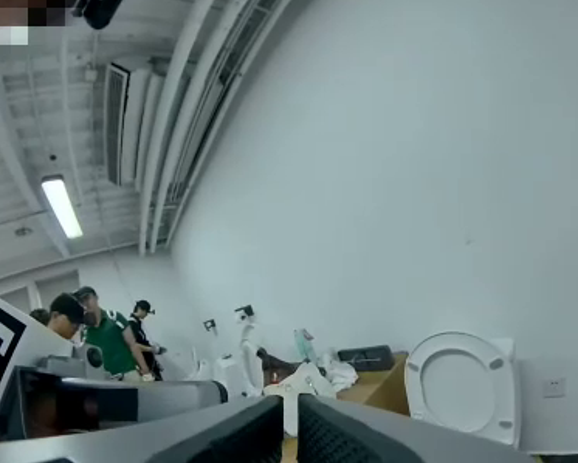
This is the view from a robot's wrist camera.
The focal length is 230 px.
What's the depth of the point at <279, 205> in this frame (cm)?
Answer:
148.6 centimeters.
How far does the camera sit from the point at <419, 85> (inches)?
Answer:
31.2 inches.
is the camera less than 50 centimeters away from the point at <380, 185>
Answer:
No.
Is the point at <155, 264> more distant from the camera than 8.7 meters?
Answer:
No.
